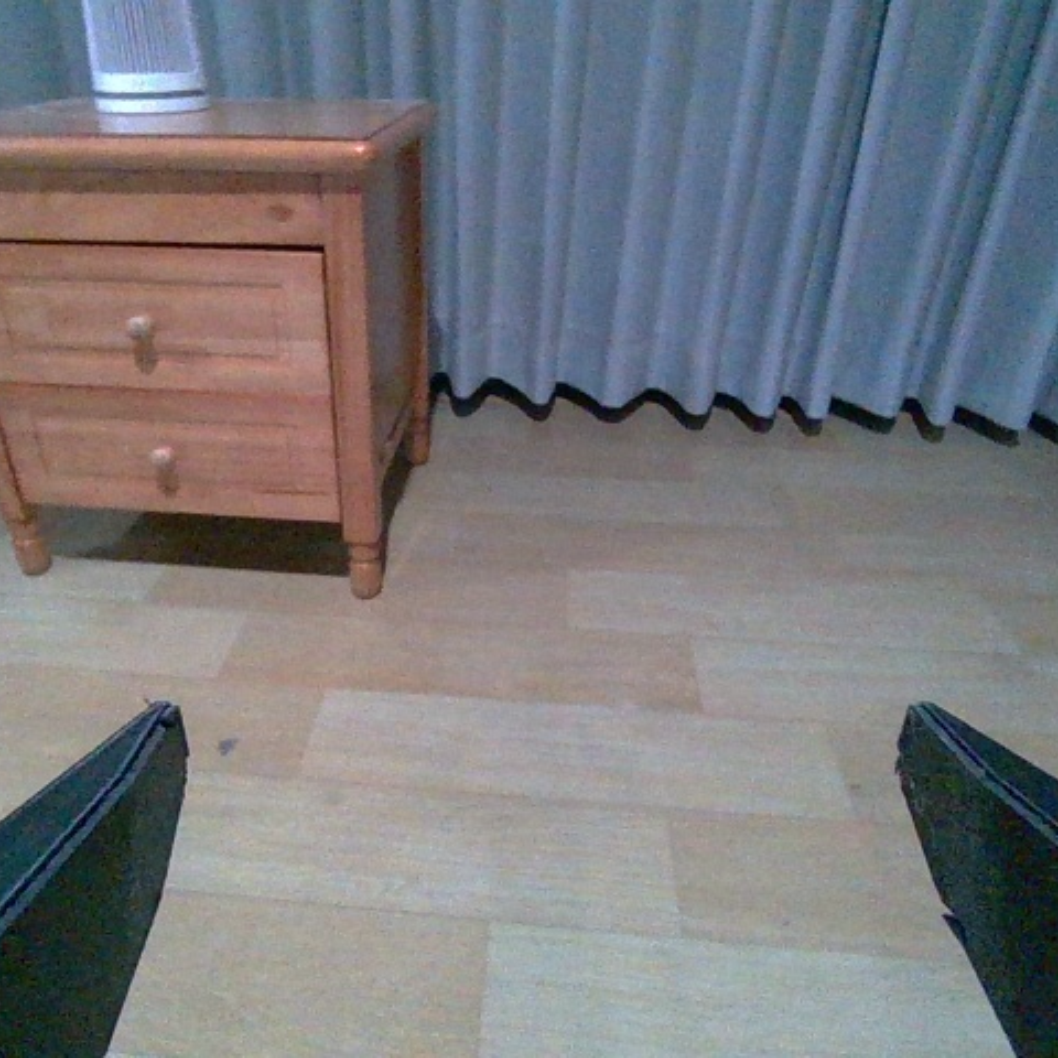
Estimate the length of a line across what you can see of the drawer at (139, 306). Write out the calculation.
Actual size ≈ 13.6 cm
Edge pixels: (137, 386), (142, 245)
Size in pixels = √((142 − 137)² + (386 − 245)²) = 141 px
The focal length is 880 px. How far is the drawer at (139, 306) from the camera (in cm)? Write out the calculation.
Distance = focal length × actual size ÷ size in pixels = 880 × 13.6 ÷ 141 = 84.9 cm
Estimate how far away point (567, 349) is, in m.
1.24
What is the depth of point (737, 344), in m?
1.22
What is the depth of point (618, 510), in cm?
120.4
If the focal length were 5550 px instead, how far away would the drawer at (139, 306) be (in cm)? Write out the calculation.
Distance = focal length × actual size ÷ size in pixels = 5550 × 13.6 ÷ 141 = 535.3 cm
